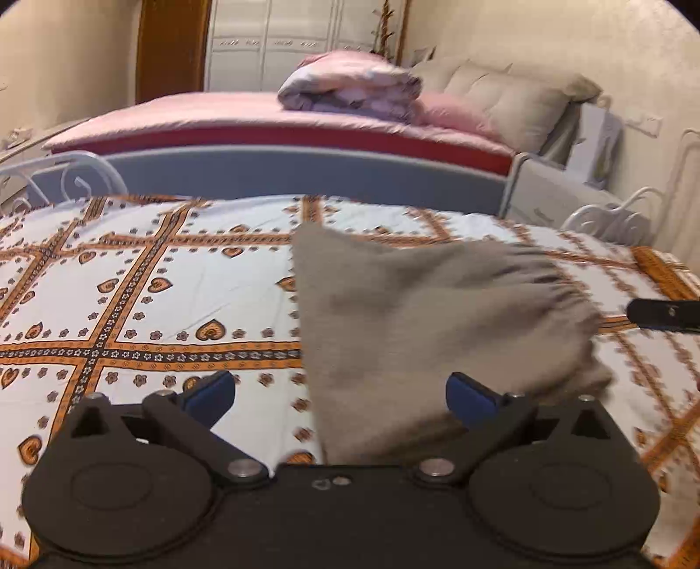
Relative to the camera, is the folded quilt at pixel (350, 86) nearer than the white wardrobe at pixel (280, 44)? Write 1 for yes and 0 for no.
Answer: 1
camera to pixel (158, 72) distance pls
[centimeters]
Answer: 250.1cm.
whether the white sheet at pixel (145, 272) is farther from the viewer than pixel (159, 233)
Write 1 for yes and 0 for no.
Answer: 0
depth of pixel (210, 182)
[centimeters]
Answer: 107.8cm.
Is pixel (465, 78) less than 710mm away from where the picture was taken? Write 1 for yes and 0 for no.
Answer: 0
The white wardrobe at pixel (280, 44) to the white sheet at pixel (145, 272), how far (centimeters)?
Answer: 361.9cm.
